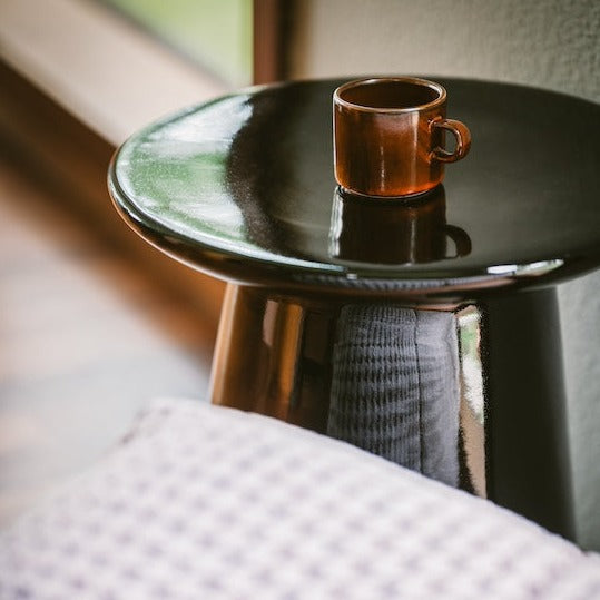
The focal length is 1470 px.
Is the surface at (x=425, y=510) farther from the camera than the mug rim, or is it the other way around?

the mug rim

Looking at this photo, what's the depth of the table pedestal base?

111.4 cm

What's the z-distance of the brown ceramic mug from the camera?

104.5 cm

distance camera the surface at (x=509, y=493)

115.9 cm

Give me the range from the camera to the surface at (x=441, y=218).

104.4 cm

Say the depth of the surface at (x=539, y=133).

119.8 cm

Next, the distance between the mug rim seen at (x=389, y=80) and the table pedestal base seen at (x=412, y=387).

23.6 cm

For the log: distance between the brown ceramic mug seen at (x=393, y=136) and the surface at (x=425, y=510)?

27.5 cm

